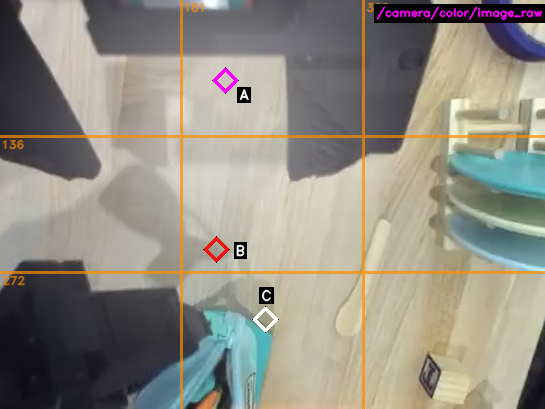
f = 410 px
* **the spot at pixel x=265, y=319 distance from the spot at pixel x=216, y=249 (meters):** 0.078
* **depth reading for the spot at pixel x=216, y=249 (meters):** 0.355
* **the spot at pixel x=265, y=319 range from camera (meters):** 0.369
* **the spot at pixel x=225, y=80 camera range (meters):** 0.328
